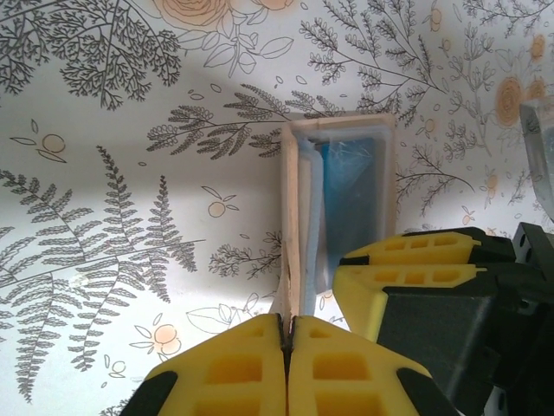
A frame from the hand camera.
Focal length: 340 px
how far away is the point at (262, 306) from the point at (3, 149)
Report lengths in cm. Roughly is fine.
14 centimeters.
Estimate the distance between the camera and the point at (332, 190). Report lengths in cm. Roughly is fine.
19 centimeters.
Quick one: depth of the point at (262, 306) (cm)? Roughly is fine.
19 centimeters.
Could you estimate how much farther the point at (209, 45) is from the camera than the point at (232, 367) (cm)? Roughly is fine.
8 centimeters.
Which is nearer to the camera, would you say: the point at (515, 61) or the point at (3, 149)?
The point at (3, 149).
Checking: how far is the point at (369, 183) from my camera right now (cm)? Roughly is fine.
20 centimeters.
